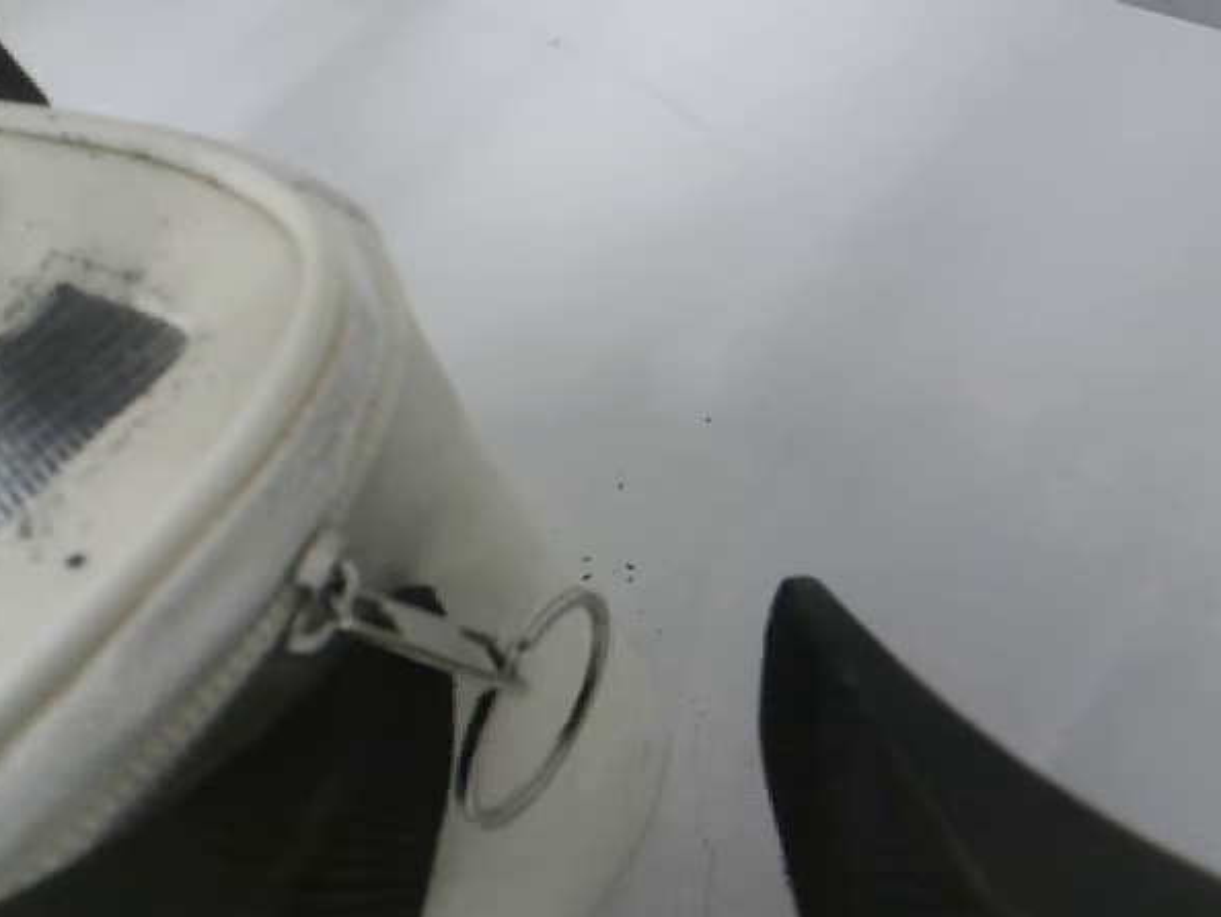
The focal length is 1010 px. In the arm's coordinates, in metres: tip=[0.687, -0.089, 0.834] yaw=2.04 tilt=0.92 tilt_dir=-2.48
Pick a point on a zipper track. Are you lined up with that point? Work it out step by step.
Zipper track: pixel (190, 706)
Going straight down, the gripper lands at: (713, 788)
Offset right in the picture ≈ -0.024 m
Offset up in the picture ≈ -0.012 m (measured parallel to the ground, though from here the point appears above the landing spot)
Picture right, in the arm's axes = (cos(yaw), sin(yaw)) = (cos(2.04), sin(2.04)) = (-0.452, 0.892)
Picture up, in the arm's axes = (-sin(yaw), cos(yaw)) = (-0.892, -0.452)
Move = offset right × picture right + offset up × picture up = -0.024 × (-0.452, 0.892) + (-0.012) × (-0.892, -0.452) = (0.022, -0.016) m
Target = tip + move = (0.687, -0.089) + (0.022, -0.016) = (0.709, -0.105) m
Length of the move = √(0.022² + (-0.016)²) = 0.027 m
Lined up (within 0.02 m)? 0.027 ≥ 0.02, so no
